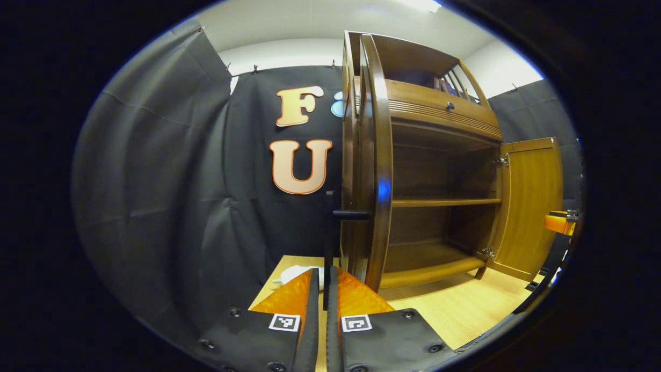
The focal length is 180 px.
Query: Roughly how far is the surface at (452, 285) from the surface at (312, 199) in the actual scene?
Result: Approximately 824 mm
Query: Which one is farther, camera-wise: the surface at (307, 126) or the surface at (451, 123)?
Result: The surface at (307, 126)
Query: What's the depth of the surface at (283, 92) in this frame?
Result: Approximately 904 mm
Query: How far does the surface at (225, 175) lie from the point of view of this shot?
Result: Approximately 808 mm
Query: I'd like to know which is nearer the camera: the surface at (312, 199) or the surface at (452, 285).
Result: The surface at (452, 285)
